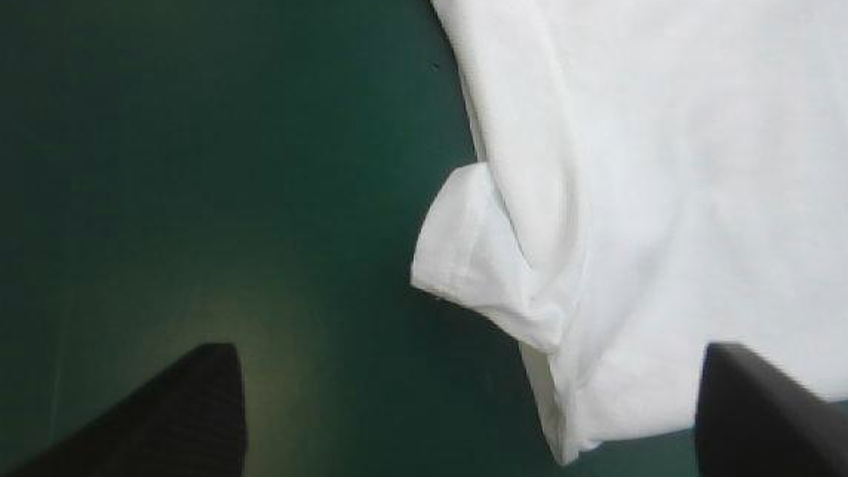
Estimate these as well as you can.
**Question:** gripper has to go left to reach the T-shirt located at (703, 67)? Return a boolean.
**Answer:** False

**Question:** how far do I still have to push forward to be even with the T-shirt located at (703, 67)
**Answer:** 20.1 cm.

